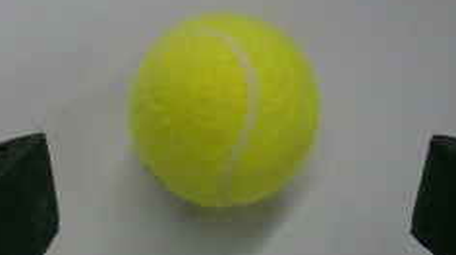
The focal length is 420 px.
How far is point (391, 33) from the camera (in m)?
0.225
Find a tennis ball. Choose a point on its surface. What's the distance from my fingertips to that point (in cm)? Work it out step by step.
Where the fingertips would meet: pixel (226, 173), depth ≈ 10.8 cm
Tennis ball: pixel (225, 99), depth ≈ 11.9 cm
Ahead = object depth - fingertip depth = 11.9 - 10.8 = 1.1 cm
Right of the fingertips ≈ 0.0 cm
Down from the fingertips ≈ -2.1 cm
Total distance = sqrt(ahead^2 + right^2 + down^2) = sqrt(1.1^2 + 0.0^2 + (-2.1)^2) = 2.4 cm
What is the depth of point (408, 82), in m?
0.211
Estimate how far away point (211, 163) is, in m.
0.126
